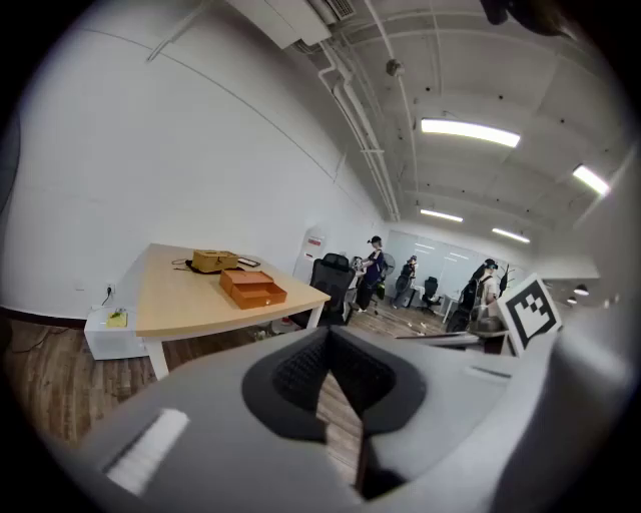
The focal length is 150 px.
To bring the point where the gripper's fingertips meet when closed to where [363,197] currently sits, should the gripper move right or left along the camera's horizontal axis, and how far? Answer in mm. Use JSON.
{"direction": "right", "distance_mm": 925}

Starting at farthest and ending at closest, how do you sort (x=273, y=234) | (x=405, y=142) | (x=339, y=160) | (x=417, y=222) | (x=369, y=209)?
(x=417, y=222)
(x=369, y=209)
(x=405, y=142)
(x=339, y=160)
(x=273, y=234)

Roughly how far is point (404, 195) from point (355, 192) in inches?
97.35

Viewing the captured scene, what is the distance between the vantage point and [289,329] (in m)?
1.458

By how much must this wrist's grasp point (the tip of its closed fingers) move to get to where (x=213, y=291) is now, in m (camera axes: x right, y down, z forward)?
(-0.499, 0.110, 0.473)

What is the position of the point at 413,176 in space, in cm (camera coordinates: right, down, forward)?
(250.1, -216.7, 354.3)

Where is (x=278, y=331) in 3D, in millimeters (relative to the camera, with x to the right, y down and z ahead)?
(-469, 818, 1477)

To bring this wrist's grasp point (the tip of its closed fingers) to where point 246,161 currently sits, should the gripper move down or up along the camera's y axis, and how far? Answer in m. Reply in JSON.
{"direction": "up", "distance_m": 0.911}

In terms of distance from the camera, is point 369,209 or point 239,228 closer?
point 239,228

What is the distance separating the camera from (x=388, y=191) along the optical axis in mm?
3290

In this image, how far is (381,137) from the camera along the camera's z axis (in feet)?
7.122

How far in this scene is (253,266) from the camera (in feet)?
3.774

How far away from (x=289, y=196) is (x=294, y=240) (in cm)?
58.3

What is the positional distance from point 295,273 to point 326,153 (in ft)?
5.901

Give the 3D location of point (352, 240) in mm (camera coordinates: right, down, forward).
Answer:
(676, -322, 3441)

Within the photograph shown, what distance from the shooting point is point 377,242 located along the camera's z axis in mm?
2812

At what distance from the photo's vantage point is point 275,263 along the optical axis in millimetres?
1839

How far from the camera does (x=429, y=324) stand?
2992 mm

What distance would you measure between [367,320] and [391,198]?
9.870 feet

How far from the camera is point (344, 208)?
9.150 ft

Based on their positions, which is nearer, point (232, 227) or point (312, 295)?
point (312, 295)

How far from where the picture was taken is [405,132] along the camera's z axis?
2.318 m

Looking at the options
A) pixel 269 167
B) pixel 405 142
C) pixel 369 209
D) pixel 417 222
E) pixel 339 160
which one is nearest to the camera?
pixel 269 167

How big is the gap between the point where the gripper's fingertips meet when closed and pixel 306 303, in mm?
745

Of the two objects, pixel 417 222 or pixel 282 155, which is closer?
pixel 282 155

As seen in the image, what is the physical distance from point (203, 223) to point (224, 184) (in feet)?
1.238

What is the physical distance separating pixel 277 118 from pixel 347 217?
2.097 m
